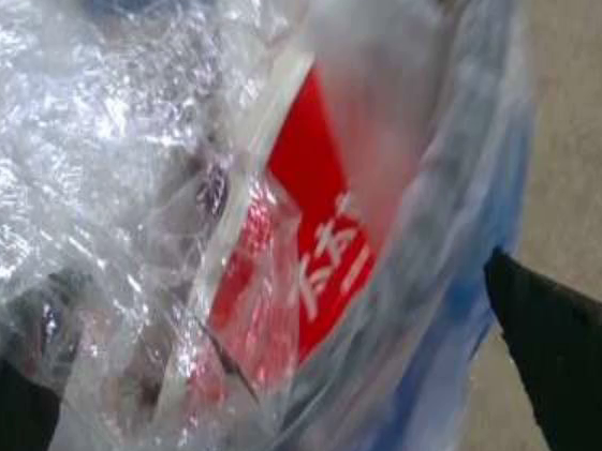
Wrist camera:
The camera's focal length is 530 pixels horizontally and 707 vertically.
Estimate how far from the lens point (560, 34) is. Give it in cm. Point (560, 34) has a depth from the camera of 67.2 centimetres.
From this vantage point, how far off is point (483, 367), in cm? Relative to the camera, point (483, 367) sits at a depth of 50.2 centimetres.
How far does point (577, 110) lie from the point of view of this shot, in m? Seen from the camera, point (577, 110) lies at a depth of 0.617 metres.
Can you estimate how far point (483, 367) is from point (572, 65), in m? The distance separating point (572, 65) and point (483, 367) is roughly 0.312 metres.
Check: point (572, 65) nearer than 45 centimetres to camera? no
